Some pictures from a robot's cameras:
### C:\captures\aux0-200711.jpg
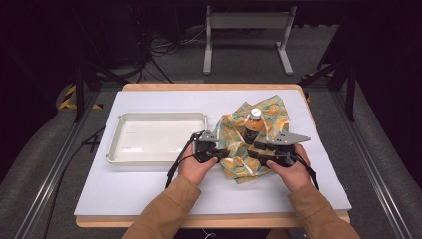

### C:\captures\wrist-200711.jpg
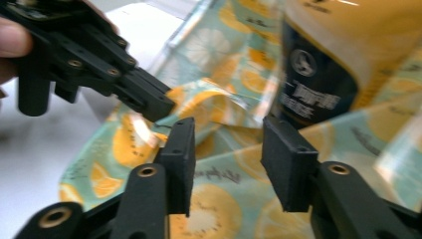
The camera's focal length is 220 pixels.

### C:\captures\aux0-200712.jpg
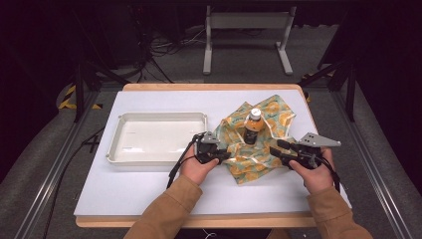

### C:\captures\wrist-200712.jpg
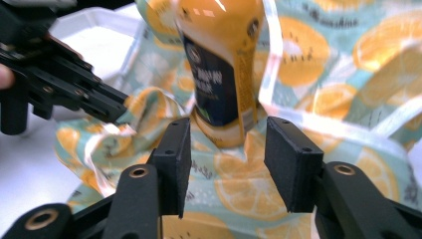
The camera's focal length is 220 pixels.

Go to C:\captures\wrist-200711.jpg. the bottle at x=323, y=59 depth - 9.2 cm
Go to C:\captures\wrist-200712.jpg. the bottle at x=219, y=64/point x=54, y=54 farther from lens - point x=54, y=54
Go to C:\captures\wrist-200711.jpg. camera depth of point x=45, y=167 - 19.2 cm
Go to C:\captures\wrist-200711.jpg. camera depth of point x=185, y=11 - 38.5 cm
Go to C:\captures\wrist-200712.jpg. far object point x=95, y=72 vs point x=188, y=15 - point x=95, y=72
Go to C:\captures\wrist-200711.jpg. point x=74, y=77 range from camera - 14.6 cm
